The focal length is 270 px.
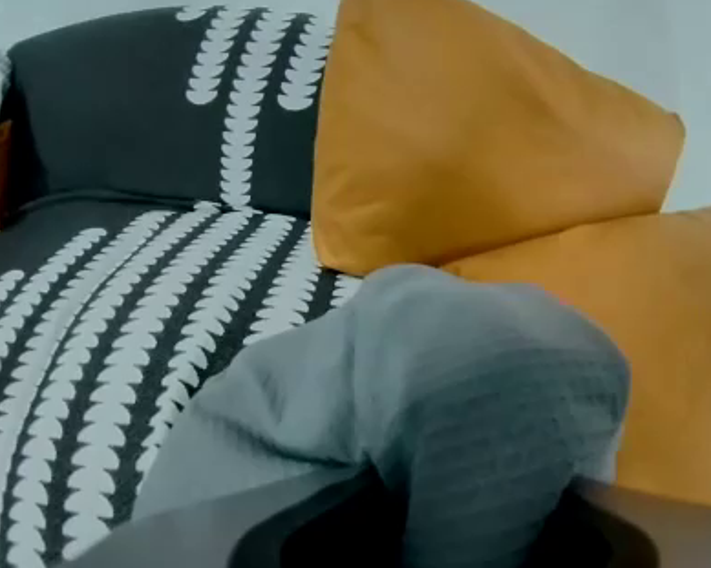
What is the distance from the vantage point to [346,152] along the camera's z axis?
25.5 cm

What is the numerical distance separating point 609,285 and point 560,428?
0.16 metres

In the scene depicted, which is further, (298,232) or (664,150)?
(298,232)

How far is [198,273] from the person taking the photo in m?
0.30

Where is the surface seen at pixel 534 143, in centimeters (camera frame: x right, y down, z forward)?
(15.1, -13.7, 20.7)

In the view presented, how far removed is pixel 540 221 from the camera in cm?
23.6

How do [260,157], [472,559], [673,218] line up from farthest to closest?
1. [260,157]
2. [673,218]
3. [472,559]

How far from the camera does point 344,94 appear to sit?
23.3 centimetres

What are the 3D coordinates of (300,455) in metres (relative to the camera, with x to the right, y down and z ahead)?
(-0.024, 0.062, 0.093)

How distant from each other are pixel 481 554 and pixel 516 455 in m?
0.03

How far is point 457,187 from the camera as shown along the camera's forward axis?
0.24 m

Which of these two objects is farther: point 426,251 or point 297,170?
point 297,170

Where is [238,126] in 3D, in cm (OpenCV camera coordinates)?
(-16.4, -21.0, 36.6)

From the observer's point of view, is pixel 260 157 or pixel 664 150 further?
pixel 260 157

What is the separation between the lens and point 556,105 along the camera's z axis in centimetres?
19.0

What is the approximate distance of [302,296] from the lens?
0.30 m

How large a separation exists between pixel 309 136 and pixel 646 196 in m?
0.42

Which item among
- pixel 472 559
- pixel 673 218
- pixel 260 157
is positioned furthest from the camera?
pixel 260 157

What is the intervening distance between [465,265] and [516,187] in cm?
9.1

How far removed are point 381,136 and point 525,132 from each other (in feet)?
0.42

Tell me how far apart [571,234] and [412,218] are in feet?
0.50

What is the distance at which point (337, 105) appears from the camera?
0.24m

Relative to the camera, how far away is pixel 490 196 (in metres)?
0.24
